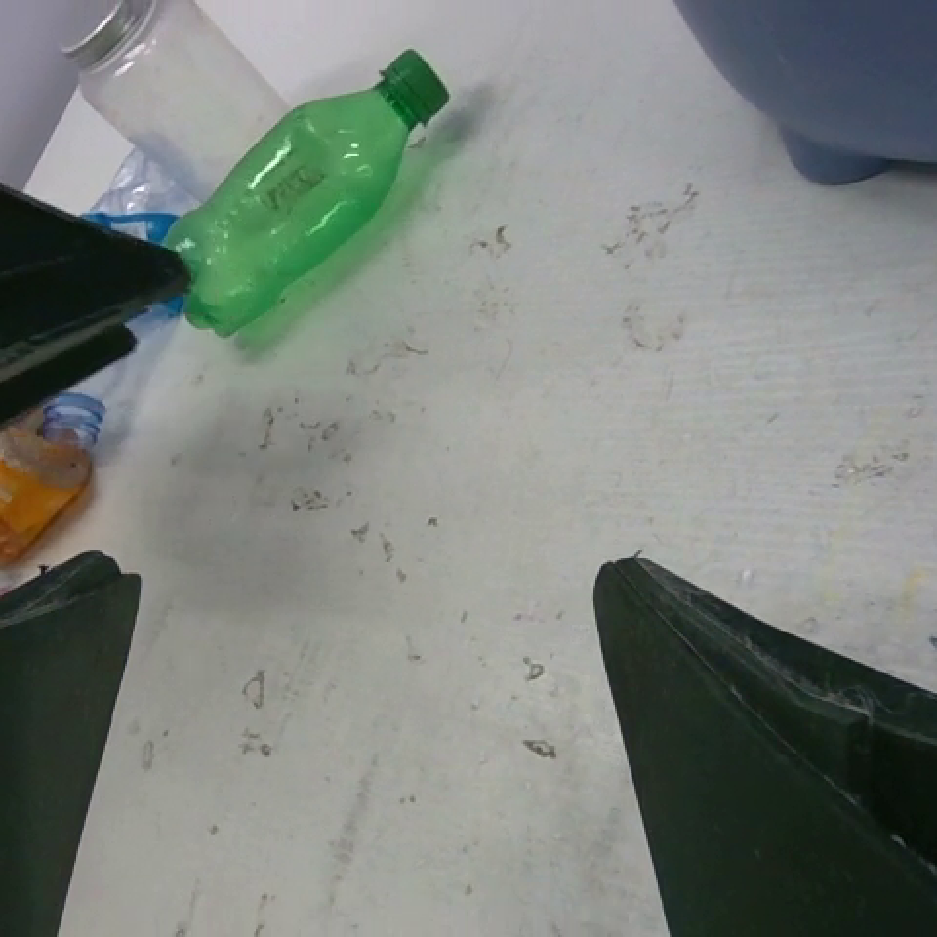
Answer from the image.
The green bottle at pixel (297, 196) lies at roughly 36.8 cm from the camera.
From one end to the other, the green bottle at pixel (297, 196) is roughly 15.6 cm.
